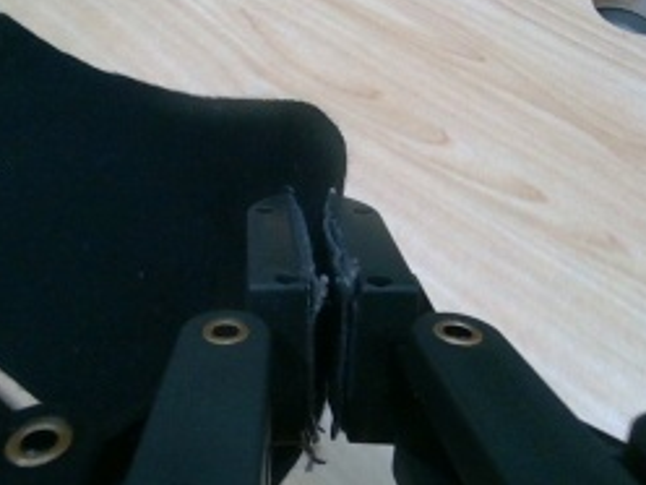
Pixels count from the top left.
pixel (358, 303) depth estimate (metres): 0.08
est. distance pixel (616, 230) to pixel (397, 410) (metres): 0.22
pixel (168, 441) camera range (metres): 0.05
